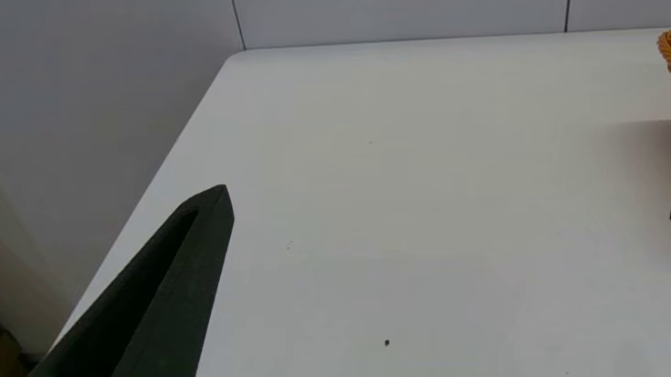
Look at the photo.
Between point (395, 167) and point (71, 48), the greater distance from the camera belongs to point (71, 48).
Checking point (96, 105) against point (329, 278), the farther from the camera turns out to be point (96, 105).
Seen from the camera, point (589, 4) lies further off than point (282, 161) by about 122 mm.
